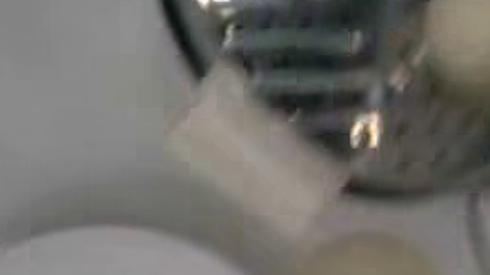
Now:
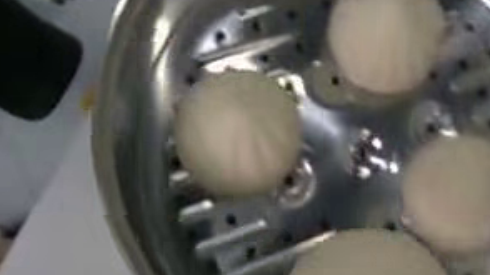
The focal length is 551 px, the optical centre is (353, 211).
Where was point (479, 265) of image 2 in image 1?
[479, 108]
